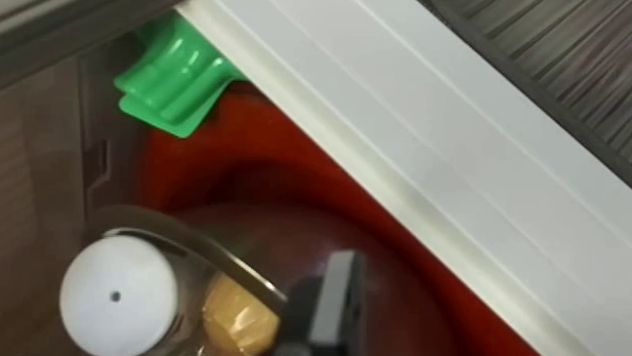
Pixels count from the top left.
Work out which of the spot at pixel (320, 136) and the white-capped bottle seen at (117, 299) is closer to the camera. Return JSON.
Answer:
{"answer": "spot at pixel (320, 136)"}
How far does the camera sit from the spot at pixel (143, 91), in cm? Return JSON.
Answer:
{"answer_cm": 28.1}
Please identify which of the spot at pixel (479, 289) and the spot at pixel (169, 329) is nearest the camera. Return JSON.
Answer:
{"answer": "spot at pixel (479, 289)"}
Now find how far the white-capped bottle seen at (117, 299) is from the spot at pixel (239, 7). Use cm. Return JSON.
Answer:
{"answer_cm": 11.8}
Give the 3D distance separating the spot at pixel (143, 91) and the spot at pixel (169, 329). Use cm. Return JSON.
Answer:
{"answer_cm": 8.8}
How far are the spot at pixel (574, 329) and the spot at pixel (320, 136) from each other, in cm? Return JSON.
Answer:
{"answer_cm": 9.7}
Checking: how far is the spot at pixel (574, 329) from my camera right now, in cm? Return JSON.
Answer:
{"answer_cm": 20.7}
